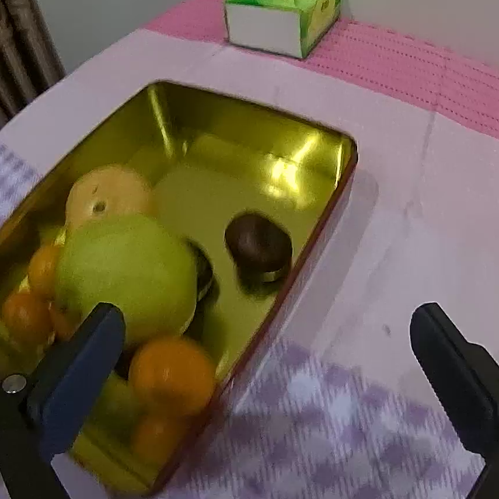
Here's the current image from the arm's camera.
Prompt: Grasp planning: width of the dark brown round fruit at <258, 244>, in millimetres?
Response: 34 mm

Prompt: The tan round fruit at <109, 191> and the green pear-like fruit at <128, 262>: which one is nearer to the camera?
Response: the green pear-like fruit

